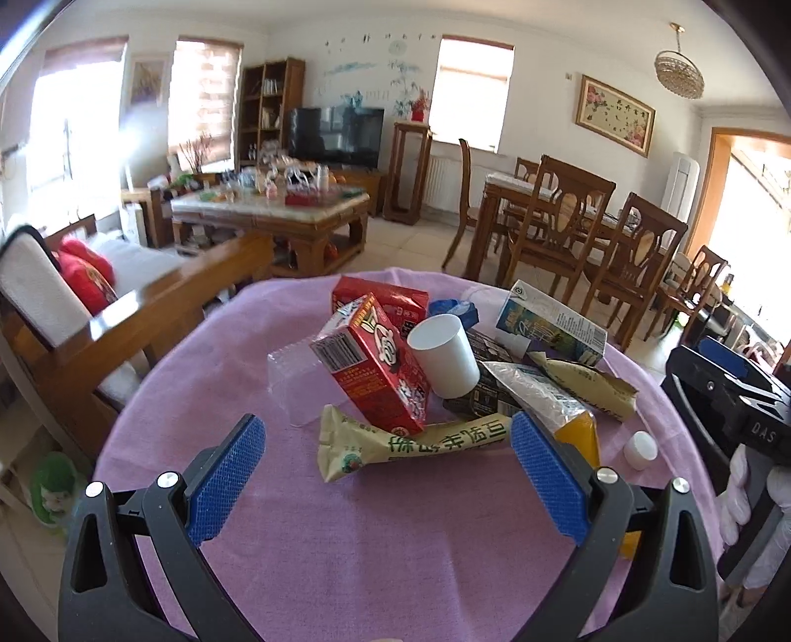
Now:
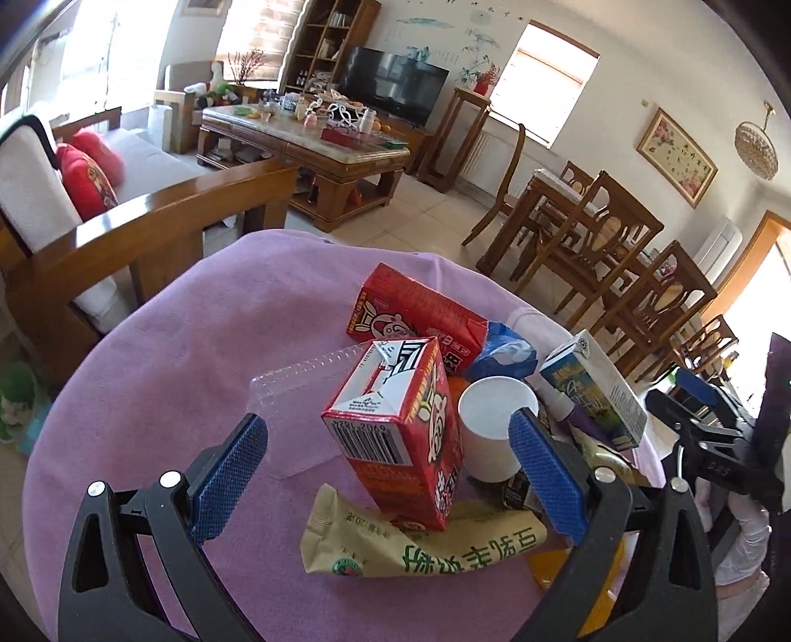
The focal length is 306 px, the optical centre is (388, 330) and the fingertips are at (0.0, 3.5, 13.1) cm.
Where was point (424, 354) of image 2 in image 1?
[363, 301]
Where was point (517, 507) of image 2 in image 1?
[488, 414]
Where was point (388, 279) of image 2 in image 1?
[348, 282]
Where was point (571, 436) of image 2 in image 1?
[534, 364]
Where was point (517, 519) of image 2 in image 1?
[486, 418]
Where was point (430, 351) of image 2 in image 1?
[367, 300]
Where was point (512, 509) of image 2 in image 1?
[483, 416]
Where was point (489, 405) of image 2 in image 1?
[431, 333]
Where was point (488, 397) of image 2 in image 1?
[429, 329]
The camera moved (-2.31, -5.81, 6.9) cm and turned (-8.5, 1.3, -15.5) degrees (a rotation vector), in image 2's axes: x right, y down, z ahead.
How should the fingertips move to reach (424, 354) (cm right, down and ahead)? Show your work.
Same point in image 1: (363, 301)
Lens distortion: small
With the camera's turn undone = (363, 301) rotated by (8.5, -1.3, 15.5) degrees = (370, 248)
Shift in y = 248 - 354 = -106 px
Pixels from centre = 248 - 330 = -82 px
Depth = (focal length * move down - pixels from centre * move ahead) / shift = (306 * (-5.81) - (-82) * 6.9) / (-106) = (-1777.86 - (-565.8)) / (-106) = -1212.06 / (-106) = 11.4 cm
Right of the camera = (x - centre x) * depth / focal length = (424 - 388) * 11.4 / 306 = 1.3 cm
Down from the camera = (y - centre y) * depth / focal length = (354 - 330) * 11.4 / 306 = 0.9 cm
From the fingertips = (right, down, depth) - fingertips = (1.3, 0.9, 11.4) - (0.0, 3.5, 13.1) = (1.3, -2.6, -1.7) cm
Between the fingers? no
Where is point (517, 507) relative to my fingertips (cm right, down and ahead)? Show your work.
Same point in image 1: (488, 414)
Lens distortion: too large to triangulate
Depth ≈ 14.3 cm
Right of the camera ≈ 7.4 cm
Down from the camera ≈ 10.2 cm
From the fingertips = (right, down, depth) - fingertips = (7.4, 10.2, 14.3) - (0.0, 3.5, 13.1) = (7.4, 6.7, 1.2) cm
Between the fingers? no
